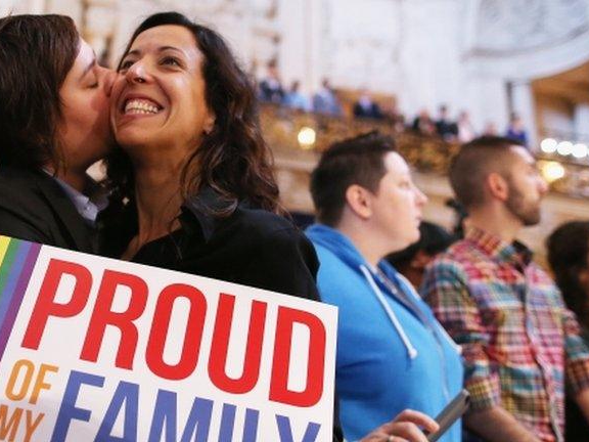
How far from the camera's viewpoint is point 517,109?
16.1m

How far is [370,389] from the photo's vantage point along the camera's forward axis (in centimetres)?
167

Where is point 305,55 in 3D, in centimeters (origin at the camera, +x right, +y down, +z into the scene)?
(23, -365, 1473)

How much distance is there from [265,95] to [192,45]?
377 inches

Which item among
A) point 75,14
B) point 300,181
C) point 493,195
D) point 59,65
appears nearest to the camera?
point 59,65

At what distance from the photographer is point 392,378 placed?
1681mm

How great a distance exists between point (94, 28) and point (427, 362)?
12.4 m

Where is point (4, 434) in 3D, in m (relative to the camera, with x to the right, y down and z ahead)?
(-0.36, 0.27, 0.81)

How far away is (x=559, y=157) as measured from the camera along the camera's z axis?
41.4ft

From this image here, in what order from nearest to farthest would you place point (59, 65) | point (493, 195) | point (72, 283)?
point (72, 283), point (59, 65), point (493, 195)

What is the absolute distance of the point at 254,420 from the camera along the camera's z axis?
0.88m

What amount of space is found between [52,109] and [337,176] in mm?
1136

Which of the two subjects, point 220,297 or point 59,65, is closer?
point 220,297

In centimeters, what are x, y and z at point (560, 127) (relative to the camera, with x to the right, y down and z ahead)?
(675, -237, 1730)

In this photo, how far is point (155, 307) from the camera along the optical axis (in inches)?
37.1

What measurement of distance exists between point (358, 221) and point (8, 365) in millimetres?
1460

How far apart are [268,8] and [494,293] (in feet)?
43.9

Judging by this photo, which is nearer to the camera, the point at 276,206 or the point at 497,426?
the point at 276,206

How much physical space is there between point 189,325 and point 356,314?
0.88 m

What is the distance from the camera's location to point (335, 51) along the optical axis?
15.2 meters

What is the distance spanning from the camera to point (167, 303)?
0.95 m

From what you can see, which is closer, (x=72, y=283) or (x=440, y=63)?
(x=72, y=283)

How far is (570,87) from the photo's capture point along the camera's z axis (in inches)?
660
